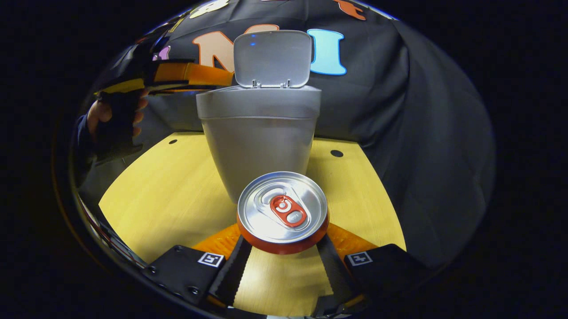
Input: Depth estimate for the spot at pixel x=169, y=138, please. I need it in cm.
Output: 63.4 cm
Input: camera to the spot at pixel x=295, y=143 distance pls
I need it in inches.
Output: 8.4 in
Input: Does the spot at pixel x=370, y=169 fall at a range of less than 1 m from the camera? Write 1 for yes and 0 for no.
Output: 1
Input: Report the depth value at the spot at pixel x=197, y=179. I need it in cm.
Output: 40.6 cm
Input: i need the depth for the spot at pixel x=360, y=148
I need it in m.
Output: 0.596 m
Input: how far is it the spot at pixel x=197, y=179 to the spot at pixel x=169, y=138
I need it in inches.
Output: 20.4 in
